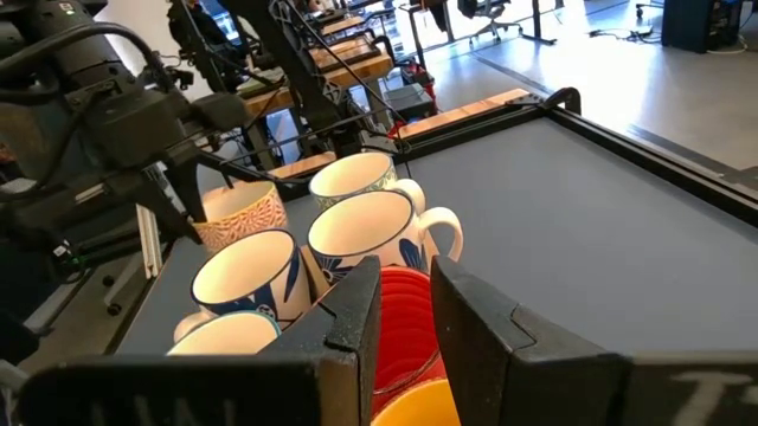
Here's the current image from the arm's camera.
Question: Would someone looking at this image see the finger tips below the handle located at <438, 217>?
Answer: yes

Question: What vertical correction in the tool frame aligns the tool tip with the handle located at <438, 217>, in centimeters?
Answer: 5.2 centimeters down

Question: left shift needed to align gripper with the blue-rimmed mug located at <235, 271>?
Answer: yes

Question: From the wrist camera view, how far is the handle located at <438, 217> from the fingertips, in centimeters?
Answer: 18.9 centimeters

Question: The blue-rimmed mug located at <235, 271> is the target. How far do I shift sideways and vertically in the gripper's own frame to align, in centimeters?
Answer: 12.4 centimeters to the left; 9.4 centimeters down

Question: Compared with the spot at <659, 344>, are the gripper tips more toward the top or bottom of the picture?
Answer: top

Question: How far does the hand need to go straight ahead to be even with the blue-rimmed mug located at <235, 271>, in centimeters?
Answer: 17.1 centimeters

